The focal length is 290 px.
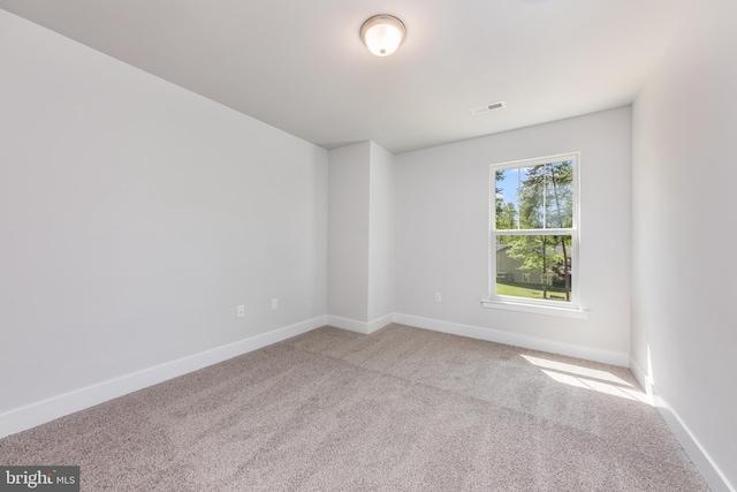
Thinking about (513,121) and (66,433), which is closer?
(66,433)

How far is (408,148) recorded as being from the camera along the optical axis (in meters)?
3.99

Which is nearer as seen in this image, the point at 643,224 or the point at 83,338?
the point at 83,338

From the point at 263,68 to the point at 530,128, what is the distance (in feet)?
9.36

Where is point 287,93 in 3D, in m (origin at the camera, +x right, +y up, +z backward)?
(-0.74, 1.38, -2.61)

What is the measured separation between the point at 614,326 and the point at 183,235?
417 cm

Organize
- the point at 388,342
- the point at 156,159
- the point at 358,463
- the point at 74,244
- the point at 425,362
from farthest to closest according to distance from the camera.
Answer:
the point at 388,342
the point at 425,362
the point at 156,159
the point at 74,244
the point at 358,463

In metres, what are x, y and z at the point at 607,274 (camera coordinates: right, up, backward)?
(2.39, -0.29, -2.87)

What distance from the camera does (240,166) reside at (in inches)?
119

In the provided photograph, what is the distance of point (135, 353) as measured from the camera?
223 cm

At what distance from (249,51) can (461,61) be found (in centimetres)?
153

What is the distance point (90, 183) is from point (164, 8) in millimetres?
1273

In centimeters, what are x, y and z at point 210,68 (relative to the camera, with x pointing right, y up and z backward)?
(-124, 139, -225)

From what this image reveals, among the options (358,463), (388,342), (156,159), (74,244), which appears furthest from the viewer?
(388,342)

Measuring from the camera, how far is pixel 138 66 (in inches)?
87.6

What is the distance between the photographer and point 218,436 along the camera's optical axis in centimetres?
172

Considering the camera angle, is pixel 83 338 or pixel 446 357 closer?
pixel 83 338

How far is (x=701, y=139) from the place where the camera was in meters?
1.52

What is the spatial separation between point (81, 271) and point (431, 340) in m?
3.28

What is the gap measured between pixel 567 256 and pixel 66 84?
179 inches

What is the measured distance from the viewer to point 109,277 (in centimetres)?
211

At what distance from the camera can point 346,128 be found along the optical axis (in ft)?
11.1

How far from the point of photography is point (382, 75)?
2299 mm
